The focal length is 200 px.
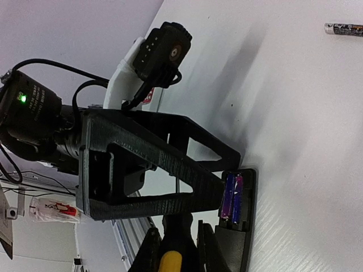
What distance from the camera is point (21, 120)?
12.7 centimetres

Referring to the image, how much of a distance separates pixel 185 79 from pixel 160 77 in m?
0.158

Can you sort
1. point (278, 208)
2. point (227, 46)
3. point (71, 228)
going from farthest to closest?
point (71, 228) > point (227, 46) > point (278, 208)

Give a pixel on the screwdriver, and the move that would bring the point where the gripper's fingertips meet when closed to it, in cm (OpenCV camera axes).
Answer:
(170, 261), offset (-0.2, -0.2, -2.6)

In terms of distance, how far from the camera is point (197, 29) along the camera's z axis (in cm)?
31.6

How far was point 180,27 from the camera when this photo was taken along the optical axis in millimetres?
139

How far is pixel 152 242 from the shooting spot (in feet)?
0.249

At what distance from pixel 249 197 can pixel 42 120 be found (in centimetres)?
19.3

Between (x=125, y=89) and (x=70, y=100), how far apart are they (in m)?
0.511

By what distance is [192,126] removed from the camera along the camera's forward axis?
197mm

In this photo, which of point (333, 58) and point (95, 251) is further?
point (95, 251)

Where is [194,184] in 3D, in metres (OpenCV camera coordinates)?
(0.008, 0.024, 0.093)

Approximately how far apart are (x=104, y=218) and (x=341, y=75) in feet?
0.659

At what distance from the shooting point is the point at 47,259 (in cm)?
119.8

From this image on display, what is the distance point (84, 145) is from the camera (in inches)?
4.01

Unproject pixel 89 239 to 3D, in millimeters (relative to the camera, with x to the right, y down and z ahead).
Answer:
(-288, 339, 532)

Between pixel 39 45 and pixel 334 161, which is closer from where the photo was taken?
pixel 334 161

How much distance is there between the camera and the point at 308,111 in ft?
0.444
